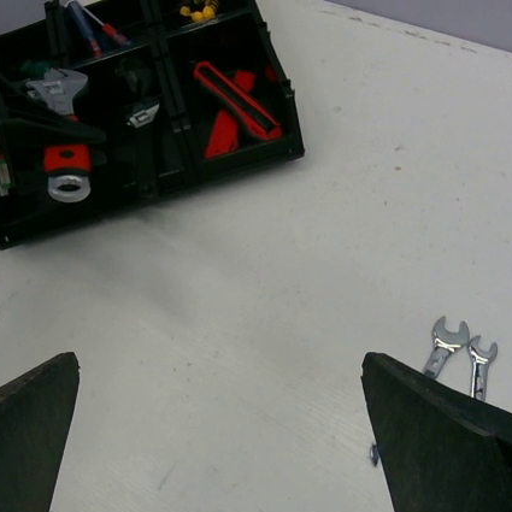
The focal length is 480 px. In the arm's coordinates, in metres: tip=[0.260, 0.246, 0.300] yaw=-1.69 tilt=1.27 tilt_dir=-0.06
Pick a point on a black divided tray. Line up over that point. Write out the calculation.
Black divided tray: at (284, 142)
Going straight down, the gripper lands at: (279, 458)
Offset right in the image ~ 0.027 m
Offset up in the image ~ 0.313 m
Image right, in the arm's axes = (cos(yaw), sin(yaw)) = (cos(-1.69), sin(-1.69)) = (-0.119, -0.993)
Image up, in the arm's axes = (-sin(yaw), cos(yaw)) = (0.993, -0.119)
Move = offset right * image right + offset up * image up = 0.027 * (-0.119, -0.993) + 0.313 * (0.993, -0.119) = (0.308, -0.064) m
Target = tip + move = (0.260, 0.246) + (0.308, -0.064) = (0.568, 0.182) m
Distance to move = sqrt(0.308**2 + (-0.064)**2) = 0.315 m
Already lined up (within 0.02 m)? 0.315 >= 0.02, so no
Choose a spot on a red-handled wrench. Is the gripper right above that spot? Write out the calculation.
Red-handled wrench: at (69, 171)
Going straight down, the gripper lands at: (279, 458)
Offset right in the image ~ -0.140 m
Offset up in the image ~ 0.198 m
Image right, in the arm's axes = (cos(yaw), sin(yaw)) = (cos(-1.69), sin(-1.69)) = (-0.119, -0.993)
Image up, in the arm's axes = (-sin(yaw), cos(yaw)) = (0.993, -0.119)
Move = offset right * image right + offset up * image up = -0.140 * (-0.119, -0.993) + 0.198 * (0.993, -0.119) = (0.213, 0.115) m
Target = tip + move = (0.260, 0.246) + (0.213, 0.115) = (0.473, 0.361) m
Distance to move = sqrt(0.213**2 + 0.115**2) = 0.242 m
Lined up (within 0.02 m)? 0.242 >= 0.02, so no
